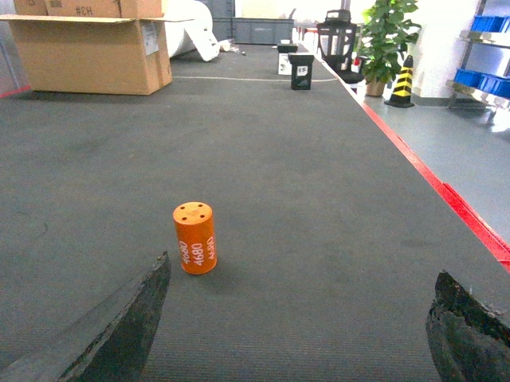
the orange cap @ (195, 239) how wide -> I'd estimate 4.2 centimeters.
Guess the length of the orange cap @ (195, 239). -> 9.0 centimeters end to end.
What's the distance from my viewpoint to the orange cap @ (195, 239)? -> Around 36.8 centimeters.
